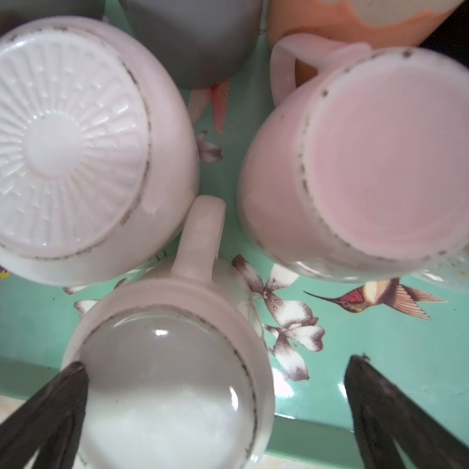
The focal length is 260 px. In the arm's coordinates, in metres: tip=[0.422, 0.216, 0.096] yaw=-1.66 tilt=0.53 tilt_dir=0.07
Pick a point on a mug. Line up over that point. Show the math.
Mug: pixel (73, 176)
Spot straight below the gripper: (217, 375)
Error right in the image ≈ -0.050 m
Error up in the image ≈ 0.065 m
Image right, in the arm's axes = (cos(yaw), sin(yaw)) = (cos(-1.66), sin(-1.66)) = (-0.089, -0.996)
Image up, in the arm's axes = (-sin(yaw), cos(yaw)) = (0.996, -0.089)
Move = error right × image right + error up × image up = -0.050 × (-0.089, -0.996) + 0.065 × (0.996, -0.089) = (0.069, 0.044) m
Target = tip + move = (0.422, 0.216) + (0.069, 0.044) = (0.491, 0.260) m
Distance to move = √(0.069² + 0.044²) = 0.082 m
Lined up before moving (within 0.02 m)? 0.082 ≥ 0.02, so no
